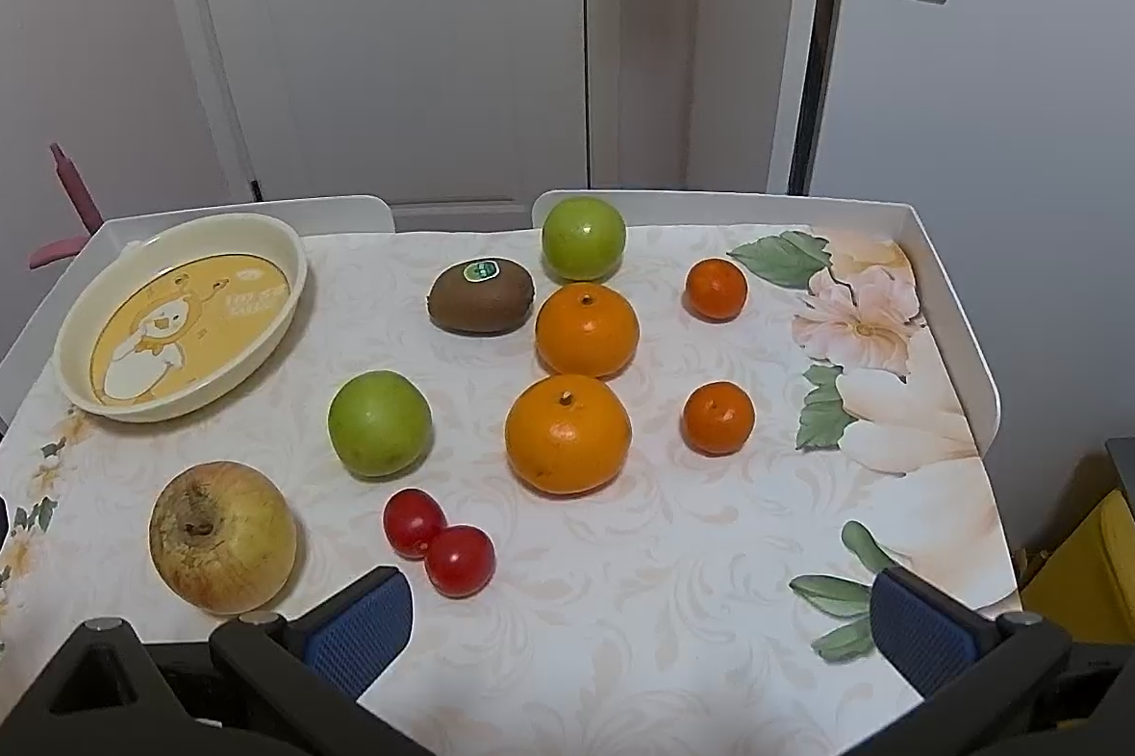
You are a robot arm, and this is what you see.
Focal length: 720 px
Depth reading at the kiwi, in centimeters? Answer in a sentence. -> The depth is 41.8 cm.
What width must the gripper clear to close on the kiwi, in centimeters? Tell me briefly. -> Approximately 4.6 cm.
For this image, determine the depth of the green apple seen at [377, 418]. Use centimeters. Tell me briefly. -> Looks like 33.8 cm.
wondering how long the kiwi is
Use centimeters. Answer in a sentence. -> I'd guess 6.6 cm.
